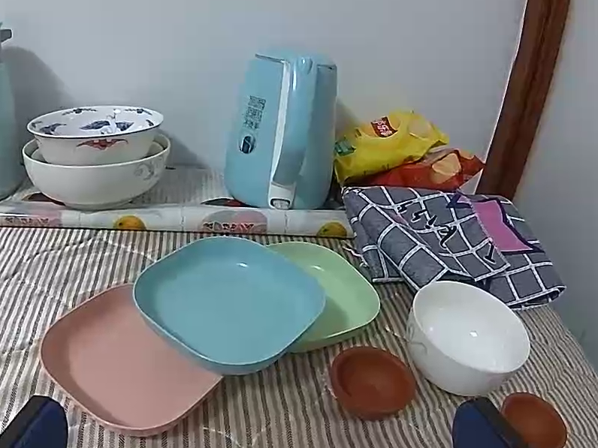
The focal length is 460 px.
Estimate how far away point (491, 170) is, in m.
0.762
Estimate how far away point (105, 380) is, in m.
0.348
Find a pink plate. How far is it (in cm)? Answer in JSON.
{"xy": [128, 378], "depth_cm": 35.3}
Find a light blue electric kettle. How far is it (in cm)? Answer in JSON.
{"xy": [283, 134], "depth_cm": 48.6}
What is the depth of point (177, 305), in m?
0.385
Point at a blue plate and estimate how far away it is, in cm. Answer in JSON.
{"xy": [225, 301], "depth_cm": 39.5}
